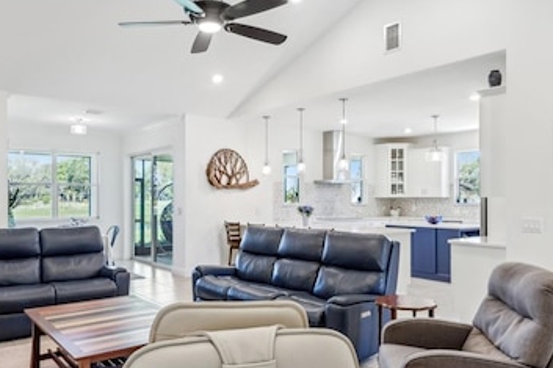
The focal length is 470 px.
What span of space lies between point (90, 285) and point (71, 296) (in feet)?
0.86

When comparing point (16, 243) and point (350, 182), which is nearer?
point (16, 243)

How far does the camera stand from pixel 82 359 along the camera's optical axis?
2.48m

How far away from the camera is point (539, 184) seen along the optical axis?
4.13 metres

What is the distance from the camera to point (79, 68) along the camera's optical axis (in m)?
5.84

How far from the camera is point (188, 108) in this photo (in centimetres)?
742

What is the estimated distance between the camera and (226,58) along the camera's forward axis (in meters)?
6.30

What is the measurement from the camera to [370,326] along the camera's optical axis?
3711 mm

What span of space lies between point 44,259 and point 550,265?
4805 millimetres

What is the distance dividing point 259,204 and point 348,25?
11.7 feet

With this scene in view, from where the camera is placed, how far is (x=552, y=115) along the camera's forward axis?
13.3ft

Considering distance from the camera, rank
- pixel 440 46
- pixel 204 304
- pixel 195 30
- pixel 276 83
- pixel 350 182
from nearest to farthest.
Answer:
pixel 204 304 < pixel 440 46 < pixel 195 30 < pixel 276 83 < pixel 350 182

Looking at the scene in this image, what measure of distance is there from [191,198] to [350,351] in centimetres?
652

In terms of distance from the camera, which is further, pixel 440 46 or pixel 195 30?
pixel 195 30

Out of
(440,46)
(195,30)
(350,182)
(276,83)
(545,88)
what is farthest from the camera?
(350,182)

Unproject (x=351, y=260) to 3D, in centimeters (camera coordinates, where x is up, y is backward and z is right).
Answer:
(-68, -413, 65)

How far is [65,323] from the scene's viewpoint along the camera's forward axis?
312 cm

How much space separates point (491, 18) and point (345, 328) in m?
3.13

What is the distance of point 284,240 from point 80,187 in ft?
20.0

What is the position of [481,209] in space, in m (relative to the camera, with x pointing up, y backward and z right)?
(-0.26, -4.79, 2.05)

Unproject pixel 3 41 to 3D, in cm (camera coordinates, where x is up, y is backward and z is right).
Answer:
(156, -510, -301)

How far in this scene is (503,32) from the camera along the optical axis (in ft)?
14.4
